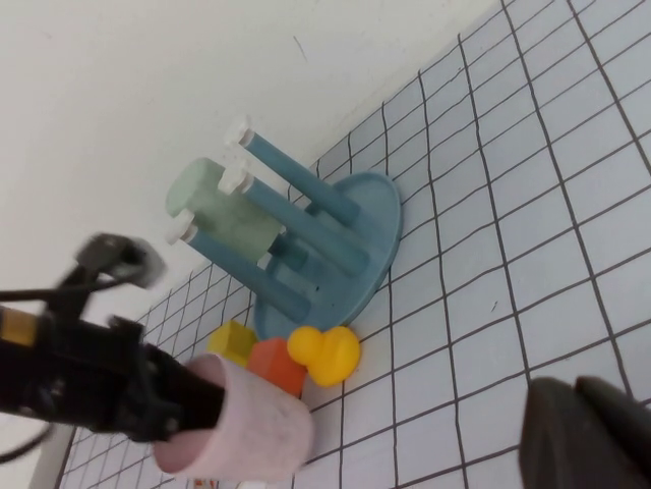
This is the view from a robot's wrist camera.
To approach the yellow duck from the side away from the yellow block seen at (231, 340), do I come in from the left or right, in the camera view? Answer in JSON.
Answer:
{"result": "right"}
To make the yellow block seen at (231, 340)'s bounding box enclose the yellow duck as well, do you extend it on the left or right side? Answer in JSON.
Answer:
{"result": "right"}
